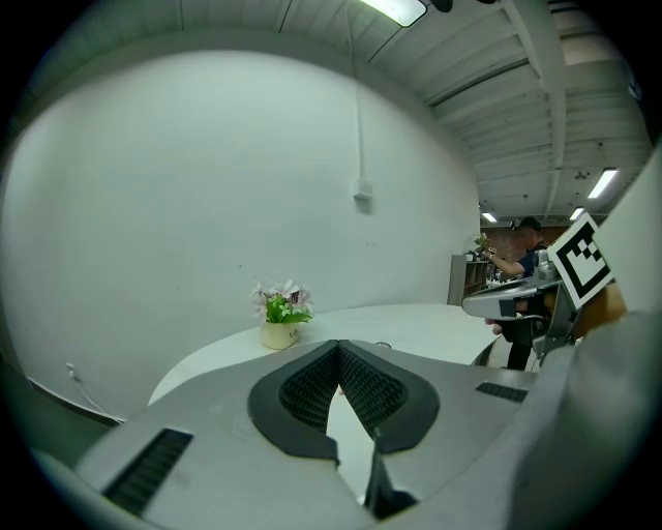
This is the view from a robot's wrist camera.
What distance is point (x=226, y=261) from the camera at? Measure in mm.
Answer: 493 millimetres.
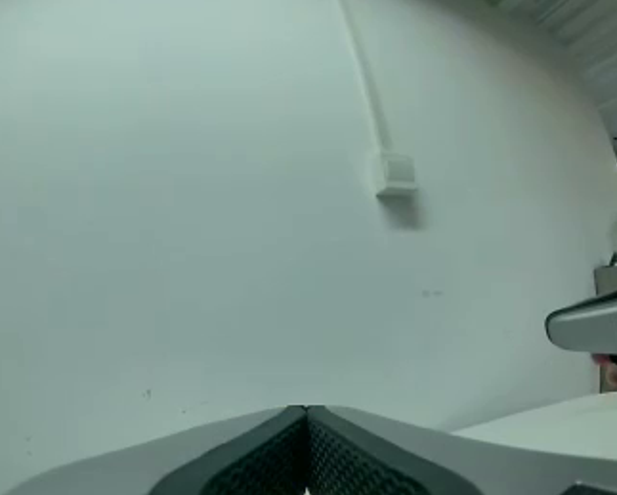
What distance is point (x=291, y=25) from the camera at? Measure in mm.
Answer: 623 millimetres.
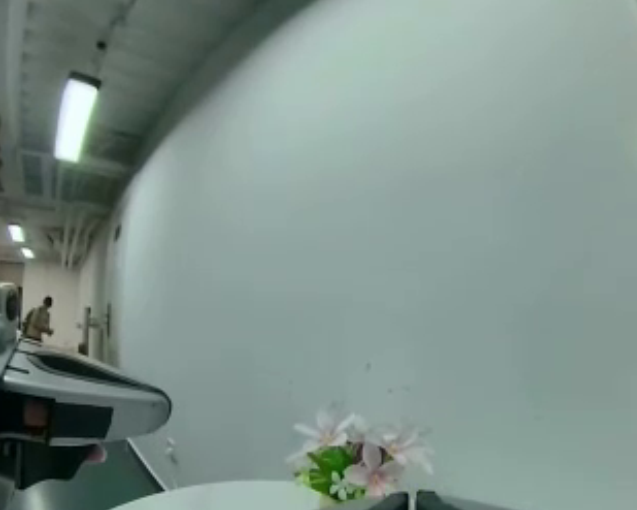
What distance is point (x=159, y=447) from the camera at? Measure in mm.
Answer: 1490 millimetres.
